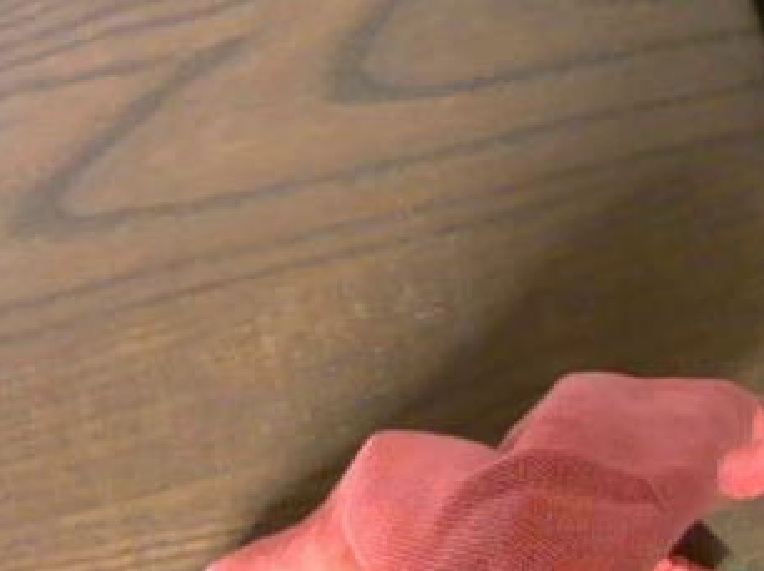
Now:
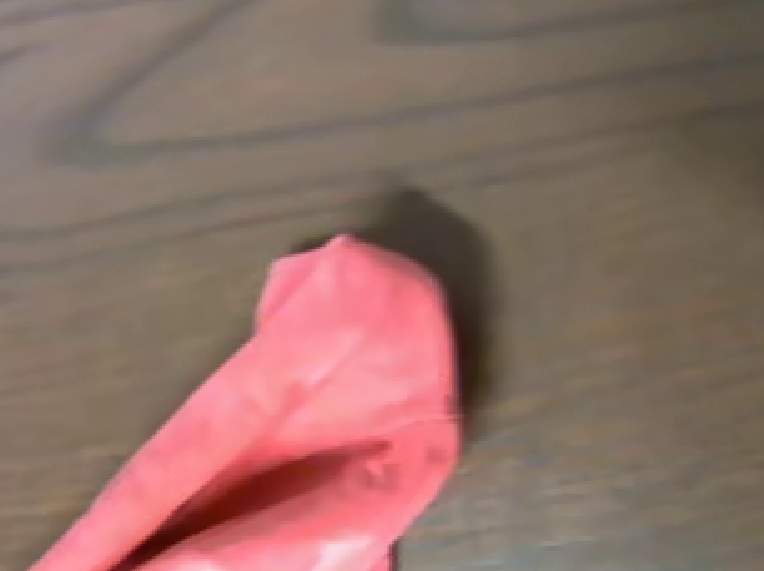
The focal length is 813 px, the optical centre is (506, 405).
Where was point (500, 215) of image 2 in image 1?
[459, 262]
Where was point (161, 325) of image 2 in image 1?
[134, 389]
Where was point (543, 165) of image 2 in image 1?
[497, 212]
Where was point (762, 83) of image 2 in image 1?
[702, 121]
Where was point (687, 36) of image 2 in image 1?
[627, 80]
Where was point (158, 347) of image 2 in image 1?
[132, 411]
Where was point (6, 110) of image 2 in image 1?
out of view
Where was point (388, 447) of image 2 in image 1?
moved
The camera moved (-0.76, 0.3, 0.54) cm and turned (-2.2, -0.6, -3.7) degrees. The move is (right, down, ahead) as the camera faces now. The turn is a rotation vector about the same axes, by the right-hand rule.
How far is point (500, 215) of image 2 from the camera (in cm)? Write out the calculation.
Same point in image 1: (459, 262)
Lens distortion: small
With the camera's turn undone = (459, 262) rotated by (2.2, 0.6, 3.7) degrees = (478, 227)
Disparity in x = 478 − 500 = -22 px
Pixels from centre = 478 − 506 = -28 px
Depth = (focal length × move right − pixels from centre × move ahead) / disparity = (813 × (-0.76) − (-28) × 0.54) / (-22) = (-617.88 − (-15.12)) / (-22) = -602.76 / (-22) = 27.4 cm
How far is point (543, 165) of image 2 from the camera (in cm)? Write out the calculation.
Same point in image 1: (497, 212)
Lens distortion: small
With the camera's turn undone = (497, 212) rotated by (2.2, 0.6, 3.7) degrees = (519, 179)
Disparity in x = 519 − 543 = -24 px
Pixels from centre = 519 − 506 = 13 px
Depth = (focal length × move right − pixels from centre × move ahead) / disparity = (813 × (-0.76) − 13 × 0.54) / (-24) = (-617.88 − 7.02) / (-24) = -624.9 / (-24) = 26.0 cm
